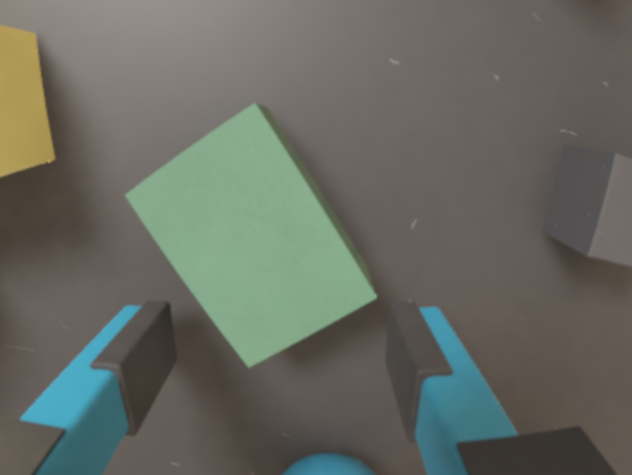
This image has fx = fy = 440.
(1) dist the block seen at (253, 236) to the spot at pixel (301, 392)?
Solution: Best guess: 6.6 centimeters.
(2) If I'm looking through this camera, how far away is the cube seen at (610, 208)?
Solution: That's 9.6 centimeters.
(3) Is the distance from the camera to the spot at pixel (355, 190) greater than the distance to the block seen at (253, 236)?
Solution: yes
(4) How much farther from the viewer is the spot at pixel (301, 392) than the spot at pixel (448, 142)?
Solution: Around 2.1 centimeters, I think.
